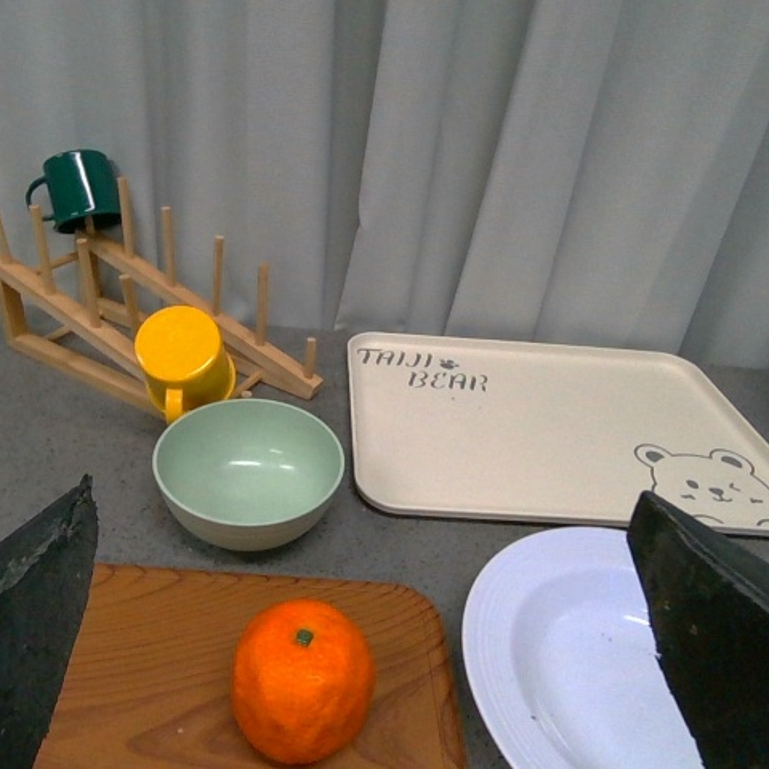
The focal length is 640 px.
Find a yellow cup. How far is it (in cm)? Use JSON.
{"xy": [188, 367], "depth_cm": 48.9}
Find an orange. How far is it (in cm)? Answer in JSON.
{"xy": [305, 664], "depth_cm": 30.3}
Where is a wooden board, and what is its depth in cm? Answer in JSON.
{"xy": [144, 696], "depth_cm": 35.4}
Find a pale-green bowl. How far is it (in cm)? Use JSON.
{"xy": [247, 471], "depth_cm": 51.6}
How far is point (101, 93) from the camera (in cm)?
63.2
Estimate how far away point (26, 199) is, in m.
0.686
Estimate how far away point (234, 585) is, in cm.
42.0
